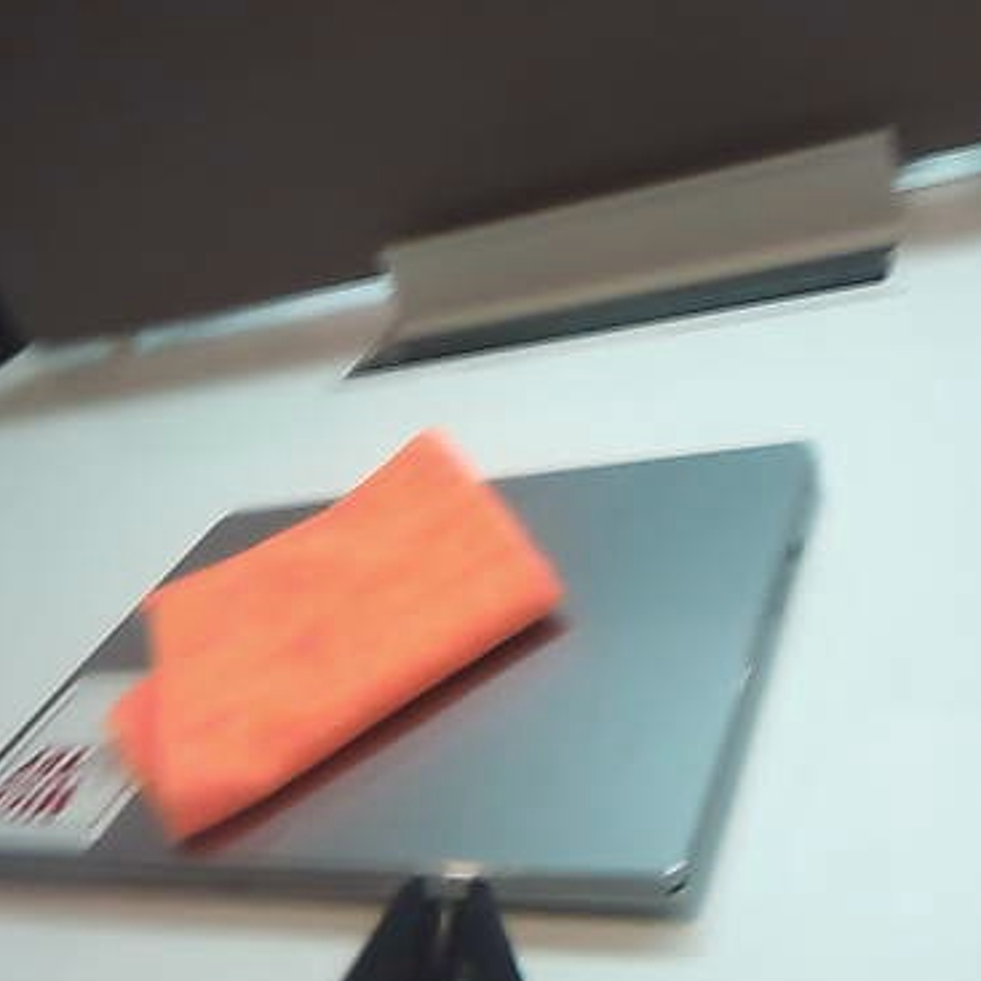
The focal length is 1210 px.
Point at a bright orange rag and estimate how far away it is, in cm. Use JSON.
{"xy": [290, 645], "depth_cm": 48.2}
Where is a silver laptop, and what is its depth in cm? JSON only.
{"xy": [562, 773], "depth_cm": 38.7}
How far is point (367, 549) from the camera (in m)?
0.527
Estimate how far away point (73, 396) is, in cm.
103.2
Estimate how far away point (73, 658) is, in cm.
61.8
